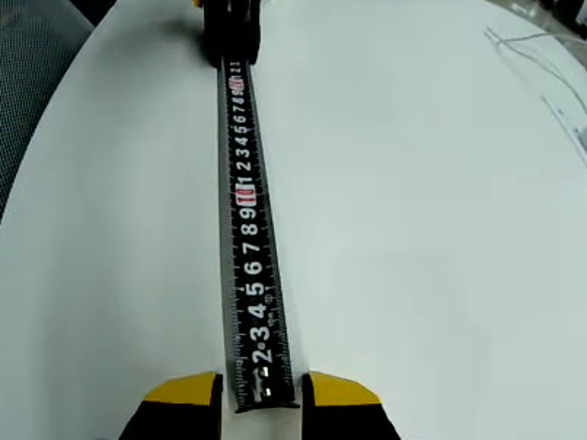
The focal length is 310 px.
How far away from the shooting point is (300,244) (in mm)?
158

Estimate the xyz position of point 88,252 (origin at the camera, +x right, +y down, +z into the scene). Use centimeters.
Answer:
(-11.3, 1.8, 14.3)

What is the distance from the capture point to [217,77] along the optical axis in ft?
0.716

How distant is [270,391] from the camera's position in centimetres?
11.2

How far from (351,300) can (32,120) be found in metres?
0.322

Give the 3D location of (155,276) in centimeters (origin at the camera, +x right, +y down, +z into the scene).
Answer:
(-6.9, 2.9, 14.2)

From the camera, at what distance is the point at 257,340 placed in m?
0.124

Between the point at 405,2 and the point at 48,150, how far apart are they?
47.2 cm

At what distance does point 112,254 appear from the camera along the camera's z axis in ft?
0.476

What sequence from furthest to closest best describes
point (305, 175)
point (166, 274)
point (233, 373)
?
point (305, 175)
point (166, 274)
point (233, 373)

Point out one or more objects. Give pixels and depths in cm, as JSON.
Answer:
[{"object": "blade", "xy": [248, 245], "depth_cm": 14.8}]

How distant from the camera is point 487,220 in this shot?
0.178m

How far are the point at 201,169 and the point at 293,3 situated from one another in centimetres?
26.4

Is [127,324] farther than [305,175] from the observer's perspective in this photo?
No

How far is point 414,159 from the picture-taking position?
194 mm

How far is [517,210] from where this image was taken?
185 mm

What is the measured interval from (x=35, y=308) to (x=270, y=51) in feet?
0.863

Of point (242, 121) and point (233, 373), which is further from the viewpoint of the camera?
point (242, 121)
